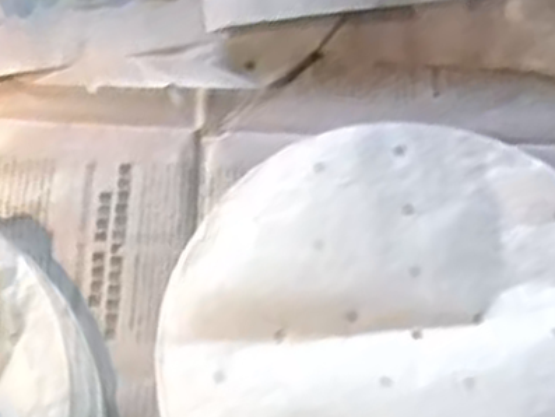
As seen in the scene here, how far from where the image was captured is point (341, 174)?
0.582 m

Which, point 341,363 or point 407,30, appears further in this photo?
point 407,30

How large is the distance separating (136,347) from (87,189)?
0.095 metres

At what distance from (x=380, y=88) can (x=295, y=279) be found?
0.439 feet

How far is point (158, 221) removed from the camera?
0.574 metres

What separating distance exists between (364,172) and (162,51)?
0.429ft

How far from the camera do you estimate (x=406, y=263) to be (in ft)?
1.862

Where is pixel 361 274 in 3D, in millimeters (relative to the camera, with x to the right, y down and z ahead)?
(43, 35, 560)

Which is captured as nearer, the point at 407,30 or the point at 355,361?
the point at 355,361

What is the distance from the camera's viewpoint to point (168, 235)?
1.872 feet

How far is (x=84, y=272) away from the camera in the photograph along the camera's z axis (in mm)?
562

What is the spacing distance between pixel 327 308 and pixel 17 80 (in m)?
0.217

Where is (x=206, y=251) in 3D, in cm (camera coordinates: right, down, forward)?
(-3.7, 2.2, 55.6)

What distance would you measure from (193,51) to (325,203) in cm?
11.6

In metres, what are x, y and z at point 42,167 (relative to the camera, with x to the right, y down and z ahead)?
(-0.129, -0.023, 0.582)

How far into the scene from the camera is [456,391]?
20.93 inches

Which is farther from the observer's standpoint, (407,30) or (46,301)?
(407,30)

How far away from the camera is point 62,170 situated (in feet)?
1.914

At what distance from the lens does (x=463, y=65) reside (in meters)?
0.628

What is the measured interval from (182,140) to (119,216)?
2.21 inches

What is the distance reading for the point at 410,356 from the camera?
54.6 centimetres
